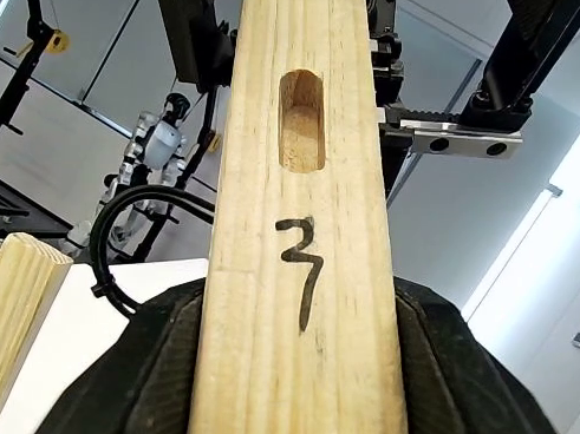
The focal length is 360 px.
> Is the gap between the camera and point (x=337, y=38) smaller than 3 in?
No
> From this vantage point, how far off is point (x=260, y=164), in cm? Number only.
9.0
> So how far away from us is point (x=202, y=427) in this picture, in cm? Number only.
6.2
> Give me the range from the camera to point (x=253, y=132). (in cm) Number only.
9.5
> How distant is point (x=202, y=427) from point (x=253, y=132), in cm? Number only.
6.8
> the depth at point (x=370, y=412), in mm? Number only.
62
